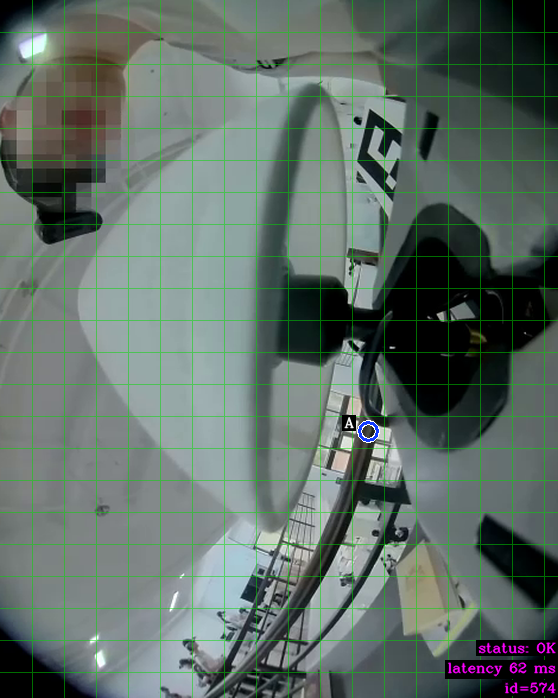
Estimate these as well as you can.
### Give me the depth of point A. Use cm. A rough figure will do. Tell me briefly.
Roughly 64 centimetres.

